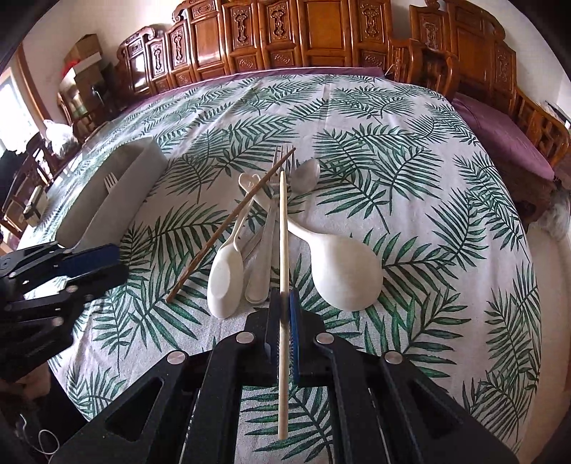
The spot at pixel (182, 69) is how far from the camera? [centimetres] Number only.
101.1
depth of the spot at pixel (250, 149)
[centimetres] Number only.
28.0
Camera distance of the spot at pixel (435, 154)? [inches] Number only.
9.3
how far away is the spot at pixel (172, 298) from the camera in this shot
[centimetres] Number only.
17.5
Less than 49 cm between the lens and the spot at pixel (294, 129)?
yes
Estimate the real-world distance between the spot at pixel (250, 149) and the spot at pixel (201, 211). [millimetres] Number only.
115
